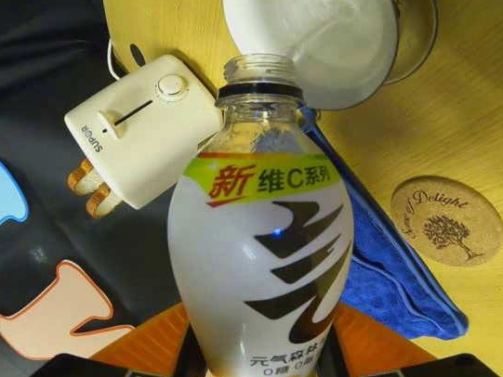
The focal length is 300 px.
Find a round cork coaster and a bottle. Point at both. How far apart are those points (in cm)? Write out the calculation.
Round cork coaster: at (447, 219), depth: about 17.3 cm
Bottle: at (261, 224), depth: about 7.3 cm
Difference in the image plane: about 12.7 cm
Depth difference = 17.3 - 7.3 = 10.0 cm
Straight-line distance = sqrt(difference in the image plane^2 + depth difference^2) = sqrt(12.7^2 + 10.0^2) = 16.2 cm
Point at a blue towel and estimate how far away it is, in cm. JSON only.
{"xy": [394, 292], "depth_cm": 27.8}
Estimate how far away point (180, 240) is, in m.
0.082
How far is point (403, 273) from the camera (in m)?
0.245
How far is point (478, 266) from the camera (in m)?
0.179
